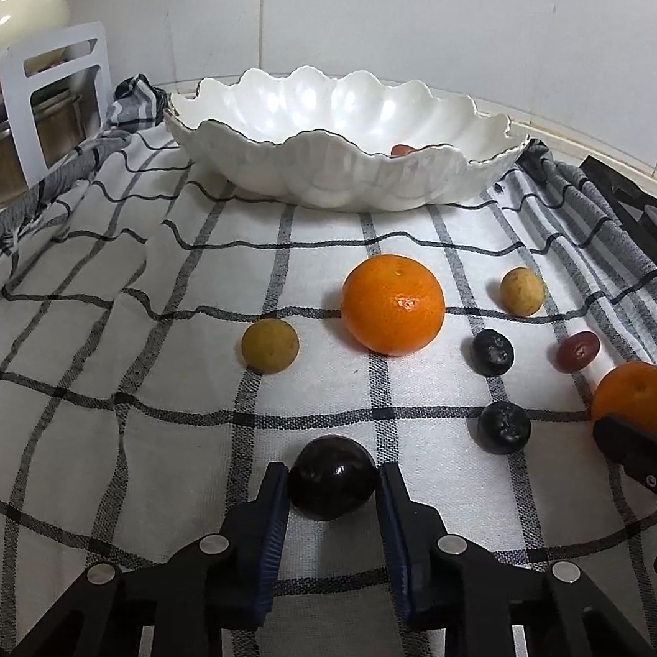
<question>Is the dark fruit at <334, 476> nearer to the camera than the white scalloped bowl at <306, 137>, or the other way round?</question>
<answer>the dark fruit</answer>
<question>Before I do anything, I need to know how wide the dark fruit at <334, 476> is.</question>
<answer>~0.026 meters</answer>
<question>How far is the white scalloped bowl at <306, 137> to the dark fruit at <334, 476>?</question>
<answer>~0.152 meters</answer>
